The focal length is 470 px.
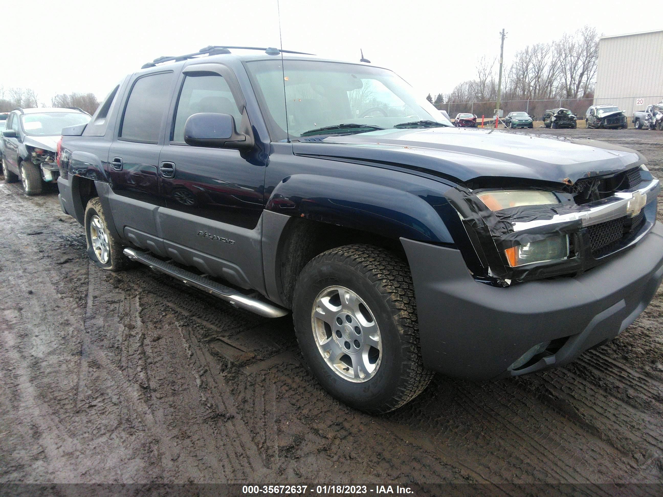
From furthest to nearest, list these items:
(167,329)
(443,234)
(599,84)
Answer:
(599,84) → (167,329) → (443,234)

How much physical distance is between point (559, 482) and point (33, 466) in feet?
7.70

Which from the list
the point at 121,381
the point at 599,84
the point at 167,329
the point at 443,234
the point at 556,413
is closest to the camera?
the point at 443,234

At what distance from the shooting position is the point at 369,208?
2.11m

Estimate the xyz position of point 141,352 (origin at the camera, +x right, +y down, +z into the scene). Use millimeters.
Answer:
(-1301, 712, 3207)

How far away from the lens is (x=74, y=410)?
8.45 feet

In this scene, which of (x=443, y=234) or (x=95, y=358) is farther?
(x=95, y=358)

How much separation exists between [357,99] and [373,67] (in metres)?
0.61

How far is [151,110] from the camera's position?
375cm

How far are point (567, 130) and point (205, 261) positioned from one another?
29082 mm

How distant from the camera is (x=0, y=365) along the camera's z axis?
3078 millimetres

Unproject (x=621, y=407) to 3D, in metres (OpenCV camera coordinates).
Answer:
(1.50, 0.82, 2.43)

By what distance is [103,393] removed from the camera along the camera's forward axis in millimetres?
2730

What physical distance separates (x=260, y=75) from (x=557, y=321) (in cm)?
223

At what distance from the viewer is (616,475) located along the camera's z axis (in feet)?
6.59

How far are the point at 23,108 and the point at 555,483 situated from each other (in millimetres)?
12157

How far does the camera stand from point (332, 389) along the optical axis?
2531mm

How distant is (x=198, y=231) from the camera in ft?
10.3

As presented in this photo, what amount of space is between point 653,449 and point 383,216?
163 centimetres

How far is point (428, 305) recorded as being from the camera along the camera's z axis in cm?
199

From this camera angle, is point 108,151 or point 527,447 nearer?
point 527,447

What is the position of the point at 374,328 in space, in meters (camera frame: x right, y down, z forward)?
(0.21, 0.38, 2.24)

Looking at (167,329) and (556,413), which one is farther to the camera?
(167,329)
